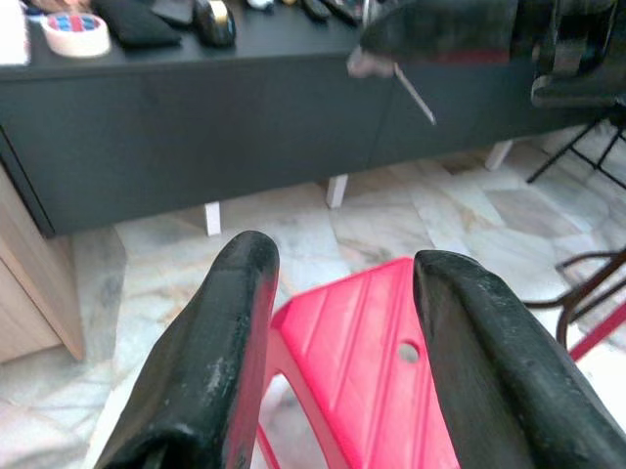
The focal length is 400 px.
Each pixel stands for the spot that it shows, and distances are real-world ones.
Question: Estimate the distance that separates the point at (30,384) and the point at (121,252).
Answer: The distance is about 37.0 cm.

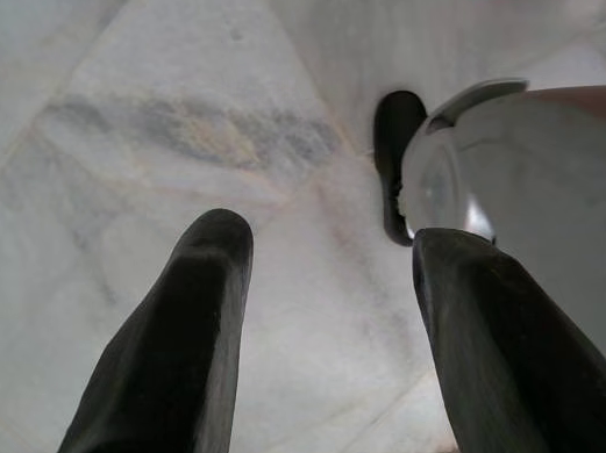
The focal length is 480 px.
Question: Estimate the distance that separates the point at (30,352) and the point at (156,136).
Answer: The distance is about 37.8 cm.

